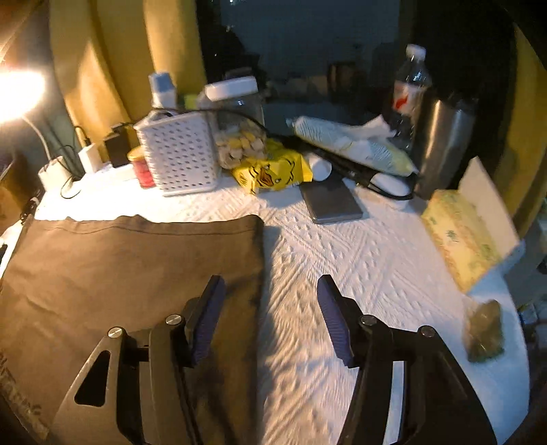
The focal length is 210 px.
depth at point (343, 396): 4.3 inches.
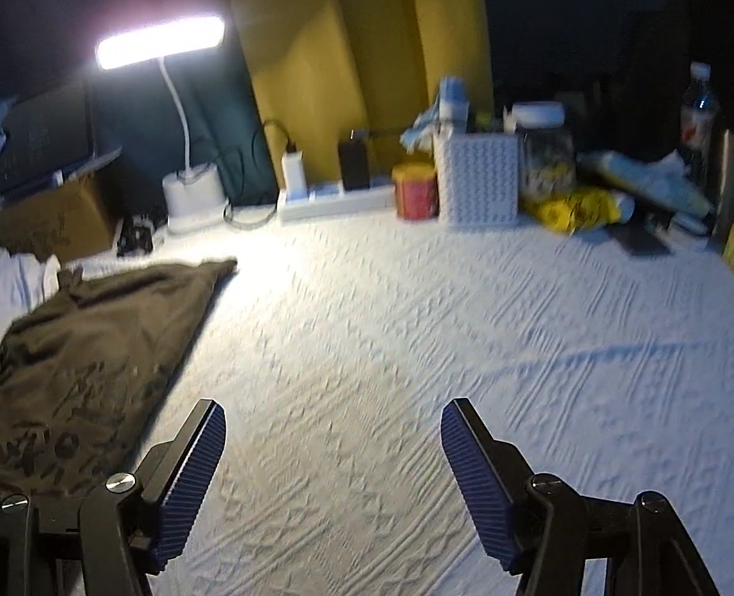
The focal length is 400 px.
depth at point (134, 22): 15.0 inches.
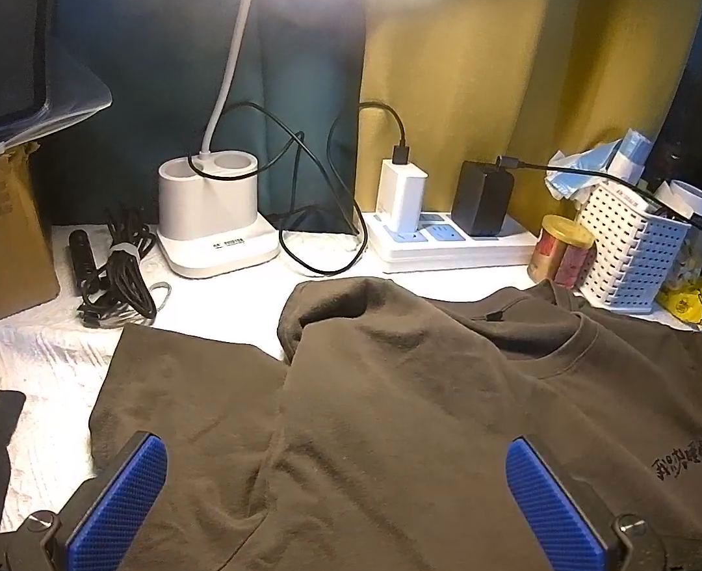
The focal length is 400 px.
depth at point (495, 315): 12.0 inches.
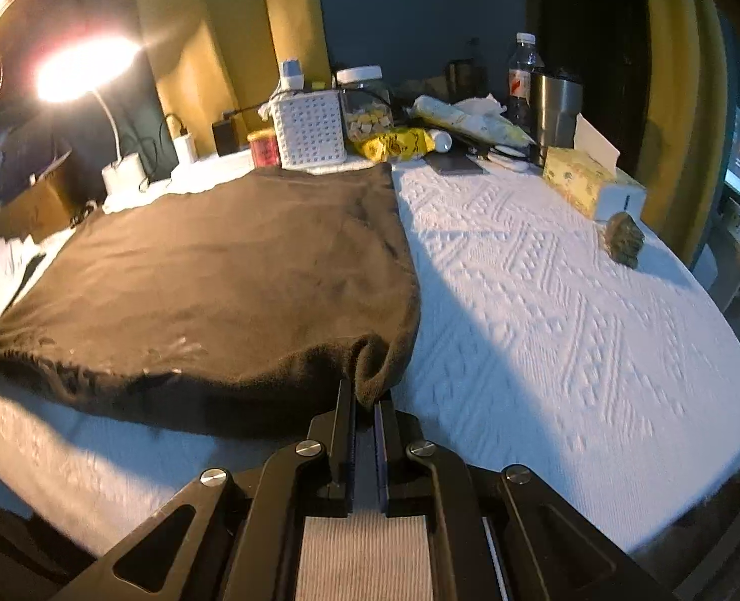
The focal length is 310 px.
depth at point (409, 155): 16.1 inches.
